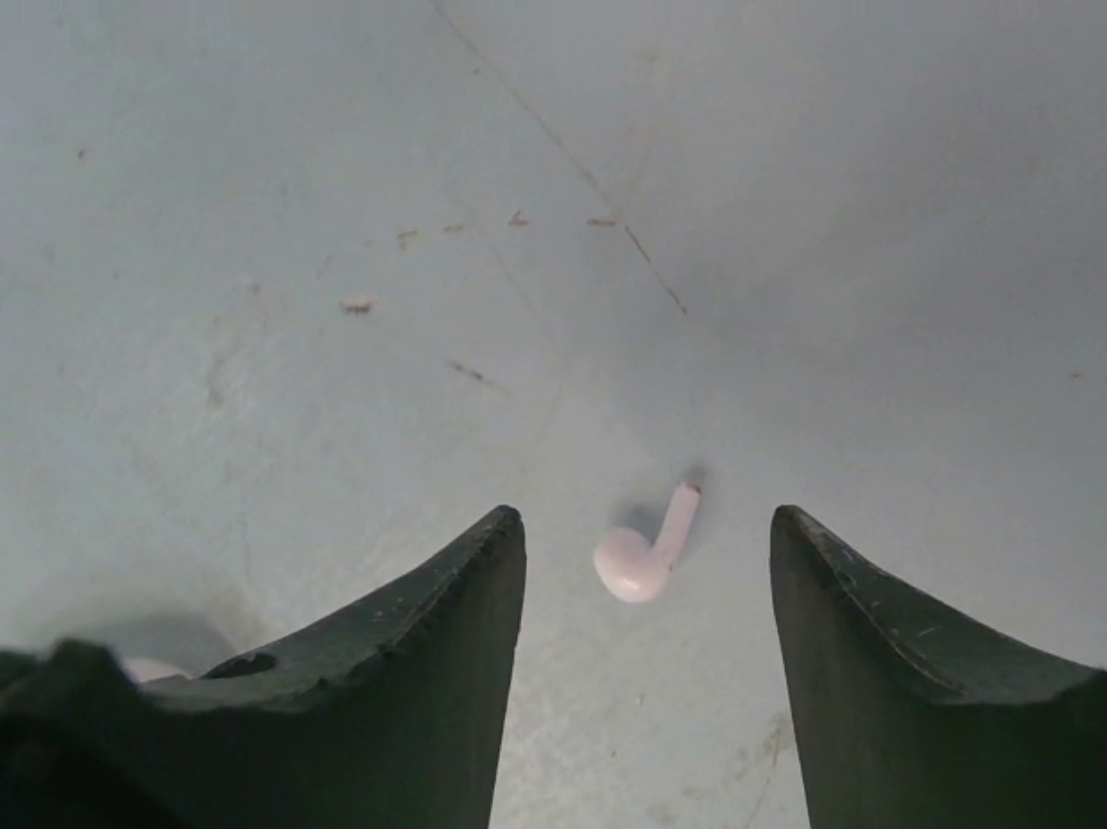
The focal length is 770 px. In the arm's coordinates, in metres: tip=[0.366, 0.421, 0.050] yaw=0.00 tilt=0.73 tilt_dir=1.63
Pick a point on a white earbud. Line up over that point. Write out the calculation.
White earbud: at (633, 563)
Where the gripper would land: (655, 477)
Error right in the image ≈ -0.005 m
Error up in the image ≈ -0.019 m
Image right, in the arm's axes = (cos(yaw), sin(yaw)) = (cos(0.00), sin(0.00)) = (1.000, 0.000)
Image up, in the arm's axes = (-sin(yaw), cos(yaw)) = (0.000, 1.000)
Move = error right * image right + error up * image up = -0.005 * (1.000, 0.000) + (-0.019) * (0.000, 1.000) = (-0.005, -0.019) m
Goal = tip + move = (0.366, 0.421) + (-0.005, -0.019) = (0.361, 0.402) m
Distance to move = sqrt((-0.005)^2 + (-0.019)^2) = 0.01965 m
Lined up to begin with (within 0.02 m)? 0.01965 < 0.02, so yes
